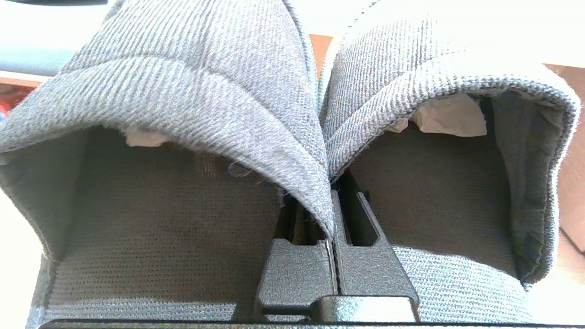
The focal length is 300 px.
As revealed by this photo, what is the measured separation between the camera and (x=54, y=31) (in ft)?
2.129

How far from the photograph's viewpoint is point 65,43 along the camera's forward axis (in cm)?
63.5

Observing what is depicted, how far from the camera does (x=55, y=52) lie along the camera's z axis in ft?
2.109

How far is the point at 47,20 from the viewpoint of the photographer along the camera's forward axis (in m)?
0.677

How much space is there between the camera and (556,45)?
1.820ft

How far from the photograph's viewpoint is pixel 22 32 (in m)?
0.634
